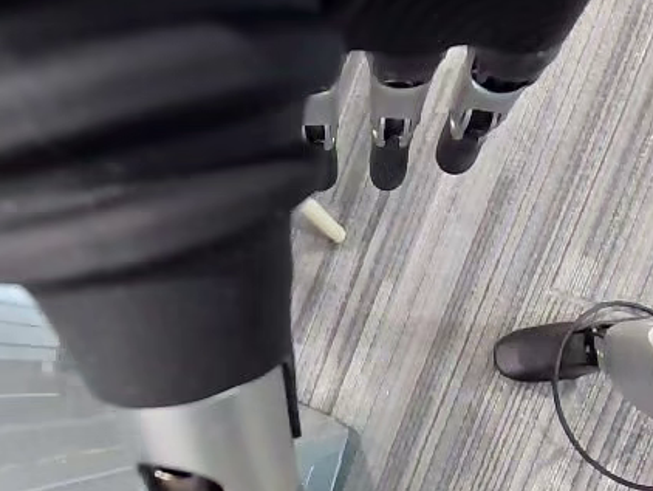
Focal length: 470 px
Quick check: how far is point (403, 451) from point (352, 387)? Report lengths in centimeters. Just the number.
10.9

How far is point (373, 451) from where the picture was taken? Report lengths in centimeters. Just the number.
61.0

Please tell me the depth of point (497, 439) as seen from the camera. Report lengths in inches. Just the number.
22.0

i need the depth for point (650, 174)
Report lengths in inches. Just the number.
22.5

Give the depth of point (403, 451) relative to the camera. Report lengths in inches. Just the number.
23.5

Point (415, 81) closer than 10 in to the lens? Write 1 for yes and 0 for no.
1

